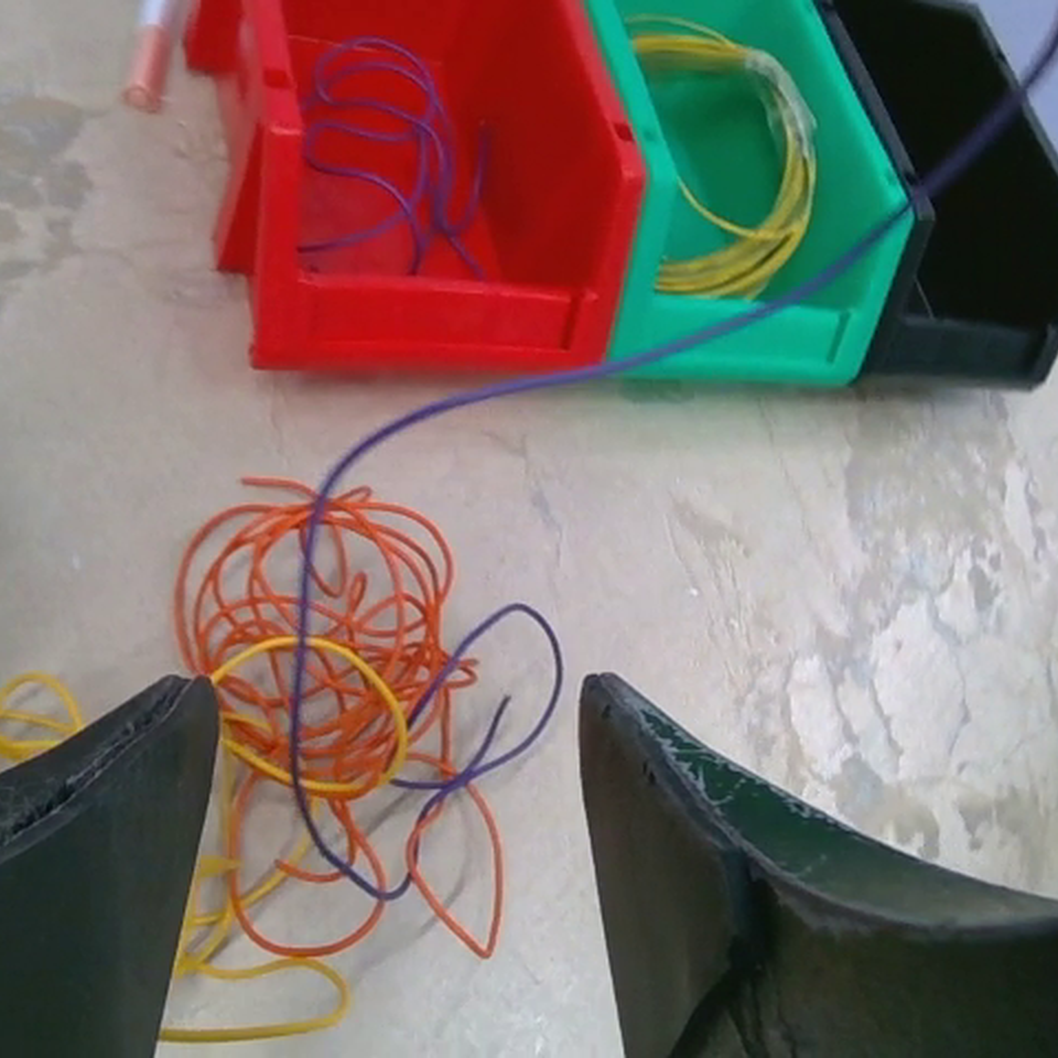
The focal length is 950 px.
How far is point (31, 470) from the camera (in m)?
0.263
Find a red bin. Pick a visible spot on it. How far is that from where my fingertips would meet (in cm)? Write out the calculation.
Where the fingertips would meet: at (394, 698), depth ≈ 14.8 cm
Red bin: at (355, 314), depth ≈ 28.0 cm
Ahead = object depth − fingertip depth = 28.0 − 14.8 = 13.2 cm
Right of the fingertips ≈ -1.8 cm
Down from the fingertips ≈ -9.1 cm
Total distance = √(ahead² + right² + down²) = √(13.2² + (-1.8)² + (-9.1)²) = 16.1 cm
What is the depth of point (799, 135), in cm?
36.4
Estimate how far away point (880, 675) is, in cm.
35.6
